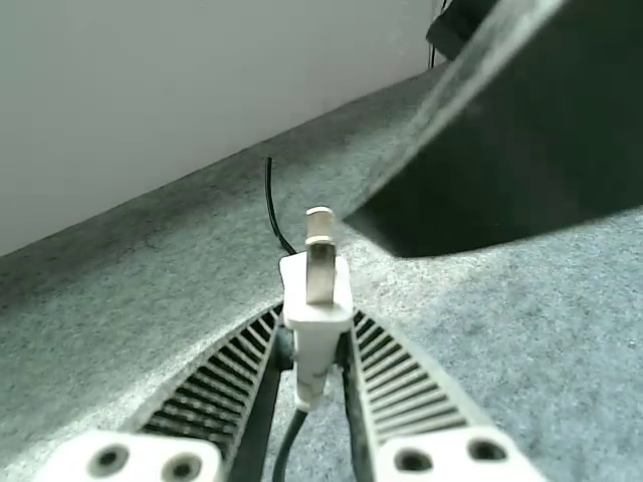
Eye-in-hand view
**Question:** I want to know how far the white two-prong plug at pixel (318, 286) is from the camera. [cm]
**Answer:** 11.0 cm

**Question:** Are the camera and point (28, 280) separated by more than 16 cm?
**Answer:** yes

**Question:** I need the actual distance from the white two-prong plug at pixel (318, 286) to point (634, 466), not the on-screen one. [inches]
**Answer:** 7.2 in

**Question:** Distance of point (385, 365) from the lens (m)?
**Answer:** 0.102 m

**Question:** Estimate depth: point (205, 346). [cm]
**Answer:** 28.7 cm

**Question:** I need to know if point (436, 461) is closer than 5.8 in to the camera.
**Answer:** yes

